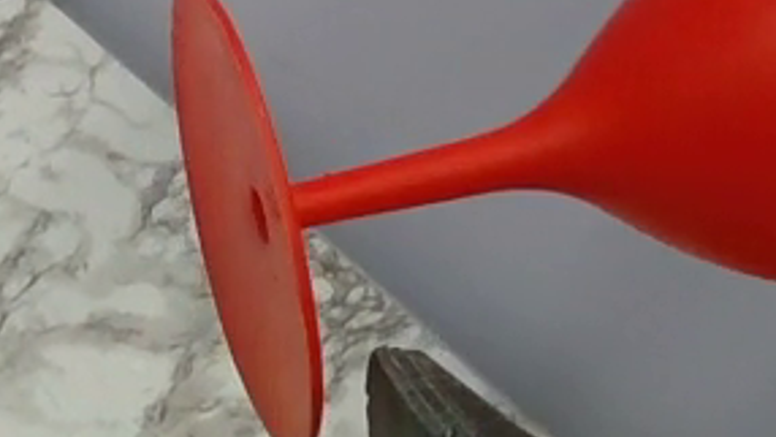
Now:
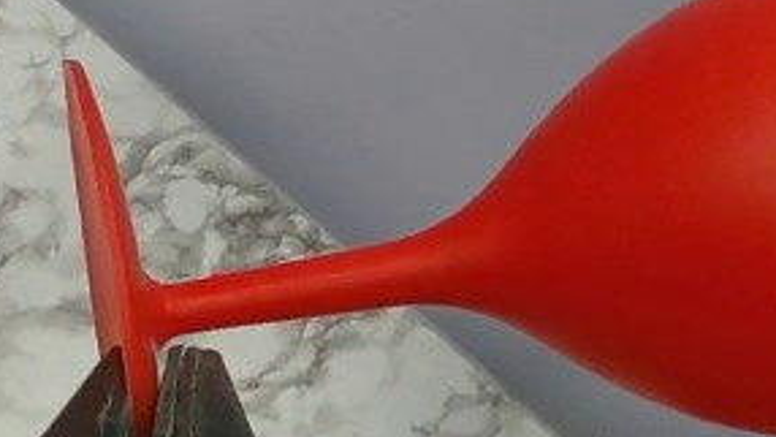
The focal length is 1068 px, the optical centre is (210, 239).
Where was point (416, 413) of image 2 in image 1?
hidden
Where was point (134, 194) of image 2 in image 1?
[159, 217]
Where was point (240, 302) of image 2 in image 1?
moved
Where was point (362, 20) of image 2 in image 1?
[379, 51]
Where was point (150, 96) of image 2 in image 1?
[175, 124]
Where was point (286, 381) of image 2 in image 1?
hidden
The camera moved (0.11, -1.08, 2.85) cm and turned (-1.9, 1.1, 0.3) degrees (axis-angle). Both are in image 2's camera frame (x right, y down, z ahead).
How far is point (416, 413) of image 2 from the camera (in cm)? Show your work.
Match in image 1: hidden, so can't triangulate
Depth by eye: about 76.9 cm
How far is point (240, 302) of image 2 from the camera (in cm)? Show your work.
Match in image 1: it moved, so can't triangulate
Depth by eye: about 15.6 cm
